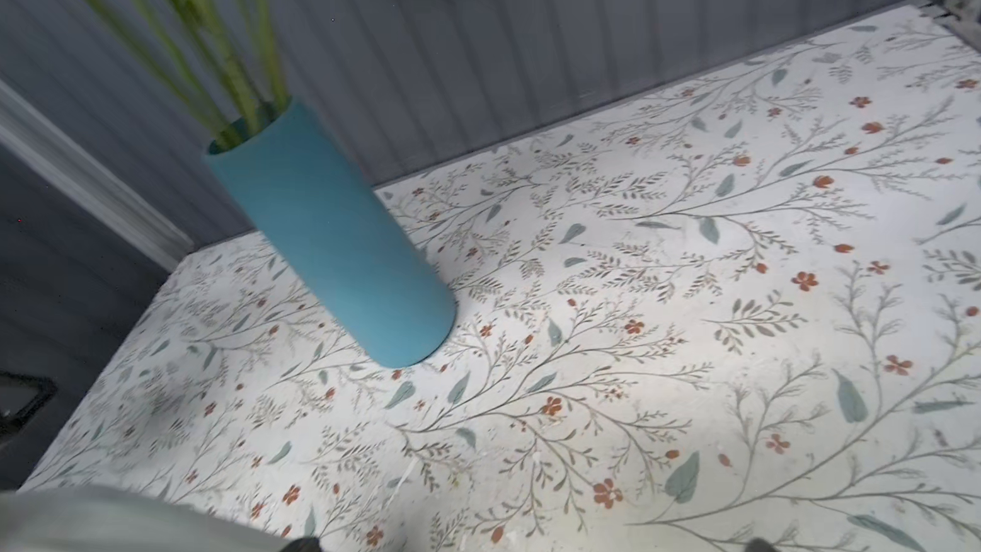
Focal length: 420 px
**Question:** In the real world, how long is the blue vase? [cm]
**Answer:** 21 centimetres

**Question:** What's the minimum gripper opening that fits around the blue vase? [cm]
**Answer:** 8 centimetres

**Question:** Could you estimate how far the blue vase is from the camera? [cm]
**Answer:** 28 centimetres

